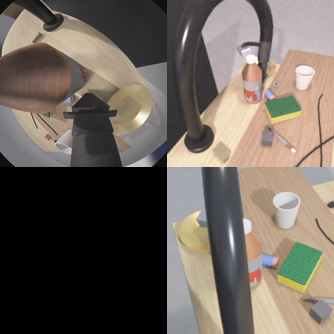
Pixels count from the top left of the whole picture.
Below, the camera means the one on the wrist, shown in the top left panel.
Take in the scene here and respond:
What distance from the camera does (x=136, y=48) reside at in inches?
14.77

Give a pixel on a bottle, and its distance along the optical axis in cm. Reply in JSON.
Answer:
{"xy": [39, 78], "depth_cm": 3.2}

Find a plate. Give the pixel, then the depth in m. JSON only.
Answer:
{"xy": [130, 108], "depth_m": 0.149}

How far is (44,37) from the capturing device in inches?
7.42

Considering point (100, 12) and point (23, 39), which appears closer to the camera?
point (23, 39)

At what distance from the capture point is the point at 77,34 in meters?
0.16

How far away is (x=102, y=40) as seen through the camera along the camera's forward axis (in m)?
0.15

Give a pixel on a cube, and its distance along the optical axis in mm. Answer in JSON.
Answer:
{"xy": [47, 137], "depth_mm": 220}

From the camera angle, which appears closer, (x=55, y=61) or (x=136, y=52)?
(x=55, y=61)

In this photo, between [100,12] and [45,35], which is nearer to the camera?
[45,35]

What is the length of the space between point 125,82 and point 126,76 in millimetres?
17

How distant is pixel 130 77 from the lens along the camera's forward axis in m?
0.15

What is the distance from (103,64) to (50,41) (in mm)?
195

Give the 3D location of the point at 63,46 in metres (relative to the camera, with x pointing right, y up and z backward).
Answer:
(-0.062, 0.111, -0.176)

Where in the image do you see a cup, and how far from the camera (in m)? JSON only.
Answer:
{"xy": [65, 141], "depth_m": 0.135}

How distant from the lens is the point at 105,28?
0.47 meters

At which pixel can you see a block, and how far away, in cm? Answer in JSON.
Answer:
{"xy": [36, 37], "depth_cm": 18.0}

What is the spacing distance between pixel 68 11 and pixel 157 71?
1680 mm

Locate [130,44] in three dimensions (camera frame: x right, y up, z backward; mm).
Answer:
(394, 324, -400)

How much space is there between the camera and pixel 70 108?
0.19 metres

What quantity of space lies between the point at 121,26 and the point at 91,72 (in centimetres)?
49.1

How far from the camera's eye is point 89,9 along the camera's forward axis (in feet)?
1.14
